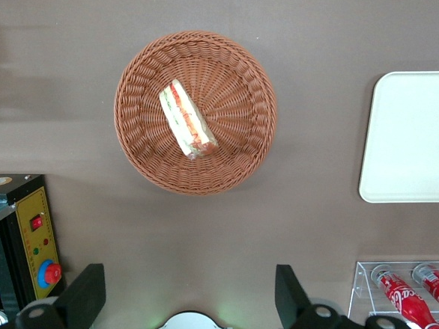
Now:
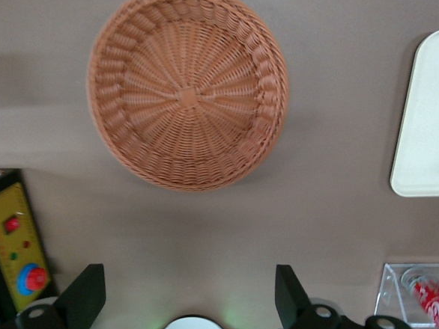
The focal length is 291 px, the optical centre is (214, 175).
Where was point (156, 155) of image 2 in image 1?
[166, 164]
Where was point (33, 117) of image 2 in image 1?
[61, 130]
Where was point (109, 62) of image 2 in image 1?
[133, 87]
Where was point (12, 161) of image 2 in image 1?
[37, 167]
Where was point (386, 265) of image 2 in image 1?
[358, 263]
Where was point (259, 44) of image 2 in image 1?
[254, 78]
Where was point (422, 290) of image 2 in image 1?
[386, 282]
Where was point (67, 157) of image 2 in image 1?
[88, 165]
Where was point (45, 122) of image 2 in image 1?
[71, 134]
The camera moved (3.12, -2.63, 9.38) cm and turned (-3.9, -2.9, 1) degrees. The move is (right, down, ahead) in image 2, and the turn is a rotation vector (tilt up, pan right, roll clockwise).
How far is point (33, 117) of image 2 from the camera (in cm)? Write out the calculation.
Same point in image 1: (61, 130)
Lens distortion: small
Without the rotation = (61, 130) rotated by (3.9, 2.9, -1) degrees = (77, 113)
Shift in x = 77 − 33 = 44 px
Pixels from centre = 77 − 214 = -137 px
Depth = (focal length × move right − pixels from centre × move ahead) ÷ shift = (291 × 3.12 − (-137) × 9.38) ÷ 44 = (907.92 − (-1285.06)) ÷ 44 = 2192.98 ÷ 44 = 49.8 cm
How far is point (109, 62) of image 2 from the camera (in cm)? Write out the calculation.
Same point in image 1: (133, 87)
Lens distortion: small
Without the rotation = (133, 87) rotated by (3.9, 2.9, -1) degrees = (145, 68)
Shift in x = 145 − 109 = 36 px
Pixels from centre = 145 − 214 = -69 px
Depth = (focal length × move right − pixels from centre × move ahead) ÷ shift = (291 × 3.12 − (-69) × 9.38) ÷ 36 = (907.92 − (-647.22)) ÷ 36 = 1555.14 ÷ 36 = 43.2 cm
